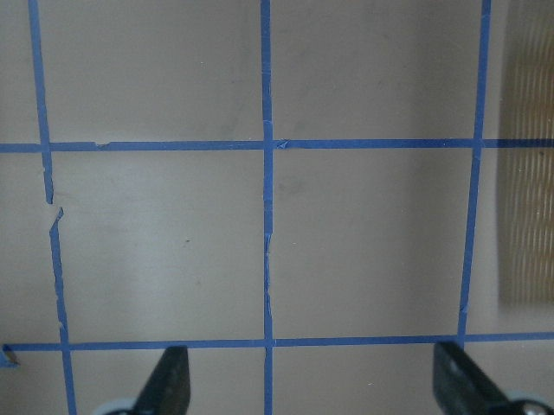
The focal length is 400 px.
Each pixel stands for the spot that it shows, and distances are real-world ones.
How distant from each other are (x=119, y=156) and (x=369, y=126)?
0.279 m

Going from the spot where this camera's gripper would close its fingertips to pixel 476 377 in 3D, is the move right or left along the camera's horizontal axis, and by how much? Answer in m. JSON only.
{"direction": "right", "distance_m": 0.046}

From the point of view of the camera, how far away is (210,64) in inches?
16.99

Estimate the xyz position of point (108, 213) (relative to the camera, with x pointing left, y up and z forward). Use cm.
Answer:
(19.4, -0.6, 45.8)

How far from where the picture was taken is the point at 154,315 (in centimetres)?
48.2

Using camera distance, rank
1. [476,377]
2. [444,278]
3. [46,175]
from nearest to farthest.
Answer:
[476,377]
[46,175]
[444,278]

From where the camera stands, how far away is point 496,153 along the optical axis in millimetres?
458

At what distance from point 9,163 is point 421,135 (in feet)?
1.510

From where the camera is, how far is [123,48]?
16.77 inches

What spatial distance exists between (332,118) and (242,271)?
203 mm

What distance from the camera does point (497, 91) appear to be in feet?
1.462

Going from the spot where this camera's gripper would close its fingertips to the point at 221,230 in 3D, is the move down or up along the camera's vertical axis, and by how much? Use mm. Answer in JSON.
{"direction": "up", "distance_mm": 31}

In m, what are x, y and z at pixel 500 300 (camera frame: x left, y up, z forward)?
(-0.272, -0.114, 0.492)

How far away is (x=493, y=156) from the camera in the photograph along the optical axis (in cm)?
45.9

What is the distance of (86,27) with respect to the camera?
0.421 m

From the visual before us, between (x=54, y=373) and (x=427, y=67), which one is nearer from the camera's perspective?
(x=427, y=67)

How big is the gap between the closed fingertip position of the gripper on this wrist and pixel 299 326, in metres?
0.342

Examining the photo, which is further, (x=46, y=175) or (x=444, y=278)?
(x=444, y=278)

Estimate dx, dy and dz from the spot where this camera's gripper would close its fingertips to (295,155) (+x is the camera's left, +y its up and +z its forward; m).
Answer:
(-0.007, 0.117, 0.292)

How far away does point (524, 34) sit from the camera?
0.435 meters

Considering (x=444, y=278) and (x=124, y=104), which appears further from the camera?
(x=444, y=278)

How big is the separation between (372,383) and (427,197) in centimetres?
24.3

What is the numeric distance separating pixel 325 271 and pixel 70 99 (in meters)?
0.343

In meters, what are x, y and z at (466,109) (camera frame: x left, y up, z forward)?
(-0.209, 0.110, 0.448)

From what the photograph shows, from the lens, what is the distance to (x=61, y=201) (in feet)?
1.490

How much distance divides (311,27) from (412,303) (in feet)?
1.116

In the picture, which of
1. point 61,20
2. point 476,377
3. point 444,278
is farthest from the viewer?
point 444,278
